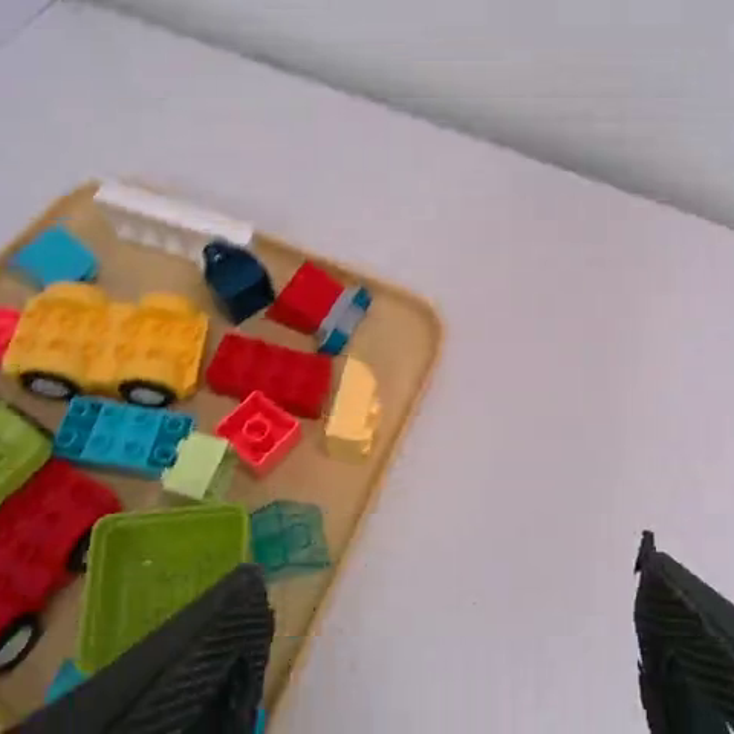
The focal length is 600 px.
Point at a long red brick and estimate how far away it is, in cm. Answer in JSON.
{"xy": [271, 375], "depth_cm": 32.9}
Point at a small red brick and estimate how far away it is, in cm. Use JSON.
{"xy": [260, 433], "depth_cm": 31.9}
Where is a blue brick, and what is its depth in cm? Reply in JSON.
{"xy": [124, 436], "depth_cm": 30.1}
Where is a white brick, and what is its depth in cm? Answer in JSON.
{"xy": [173, 222], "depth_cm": 35.5}
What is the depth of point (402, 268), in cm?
41.2
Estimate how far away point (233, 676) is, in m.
0.080
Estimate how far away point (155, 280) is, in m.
0.374
